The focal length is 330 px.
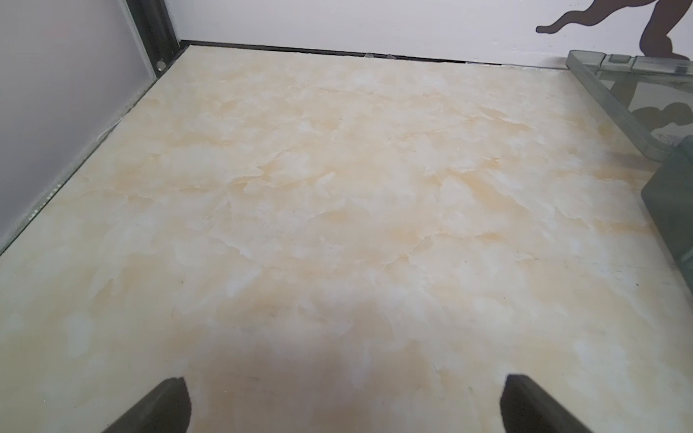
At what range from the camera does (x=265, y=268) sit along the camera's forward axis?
0.200 meters

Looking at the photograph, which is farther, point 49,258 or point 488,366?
point 49,258

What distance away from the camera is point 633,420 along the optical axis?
6.23 inches

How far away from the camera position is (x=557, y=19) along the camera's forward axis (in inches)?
14.76

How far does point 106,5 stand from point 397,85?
1.054ft

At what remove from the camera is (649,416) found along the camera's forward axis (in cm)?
15.9

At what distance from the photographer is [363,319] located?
0.182 meters

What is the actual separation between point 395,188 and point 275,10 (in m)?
0.285

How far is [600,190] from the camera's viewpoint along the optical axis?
253 mm

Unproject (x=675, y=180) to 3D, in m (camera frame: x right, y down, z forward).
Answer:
(0.210, -0.022, 0.214)

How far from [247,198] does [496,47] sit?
13.68 inches

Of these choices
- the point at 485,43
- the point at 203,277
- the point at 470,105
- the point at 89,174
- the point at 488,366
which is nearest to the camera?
the point at 488,366

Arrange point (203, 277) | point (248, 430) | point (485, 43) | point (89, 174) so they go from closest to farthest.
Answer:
1. point (248, 430)
2. point (203, 277)
3. point (89, 174)
4. point (485, 43)

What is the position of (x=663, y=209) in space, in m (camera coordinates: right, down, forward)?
(0.210, -0.004, 0.222)

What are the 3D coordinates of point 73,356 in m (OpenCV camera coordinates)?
(-0.136, 0.065, 0.164)

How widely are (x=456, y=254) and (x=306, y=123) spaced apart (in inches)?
6.53

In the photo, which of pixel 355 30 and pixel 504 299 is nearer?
pixel 504 299

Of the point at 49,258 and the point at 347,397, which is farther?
the point at 49,258

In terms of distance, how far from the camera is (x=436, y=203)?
0.238 metres

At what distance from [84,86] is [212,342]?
1.014ft

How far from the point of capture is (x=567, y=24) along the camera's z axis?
14.86 inches

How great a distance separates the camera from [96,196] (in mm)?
228

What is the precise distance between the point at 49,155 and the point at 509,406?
1.277 feet
